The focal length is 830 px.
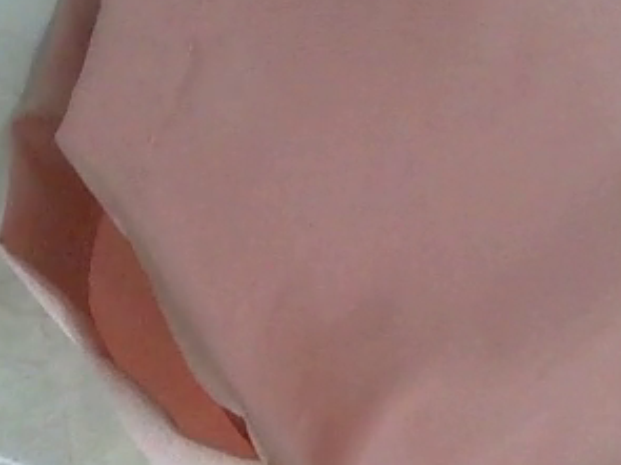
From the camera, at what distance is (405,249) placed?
0.570 feet

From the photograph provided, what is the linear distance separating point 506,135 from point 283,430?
0.078 metres

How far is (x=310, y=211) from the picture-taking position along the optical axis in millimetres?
164

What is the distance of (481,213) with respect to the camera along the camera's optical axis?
0.180 m

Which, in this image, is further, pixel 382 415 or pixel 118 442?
pixel 382 415

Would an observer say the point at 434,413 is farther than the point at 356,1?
Yes

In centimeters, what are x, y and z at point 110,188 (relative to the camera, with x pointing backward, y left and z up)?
(-14.4, 3.5, 0.8)

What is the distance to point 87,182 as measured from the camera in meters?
0.142

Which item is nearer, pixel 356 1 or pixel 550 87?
pixel 356 1

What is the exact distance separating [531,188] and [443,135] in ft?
0.087

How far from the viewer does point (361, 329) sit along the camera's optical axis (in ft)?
0.565

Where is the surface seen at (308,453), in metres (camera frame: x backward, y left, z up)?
(-0.171, 0.000, -0.046)

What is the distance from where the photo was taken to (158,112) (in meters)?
0.146

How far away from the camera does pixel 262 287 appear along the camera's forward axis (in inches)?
6.37

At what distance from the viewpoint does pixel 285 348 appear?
0.166 metres

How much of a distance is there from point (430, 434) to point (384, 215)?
5.0cm

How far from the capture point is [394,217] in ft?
0.563

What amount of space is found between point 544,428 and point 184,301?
0.095 metres

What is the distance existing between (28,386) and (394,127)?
8.5 centimetres

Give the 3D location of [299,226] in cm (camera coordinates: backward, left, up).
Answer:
(-16.3, 0.2, 0.1)

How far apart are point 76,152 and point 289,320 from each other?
2.12 inches
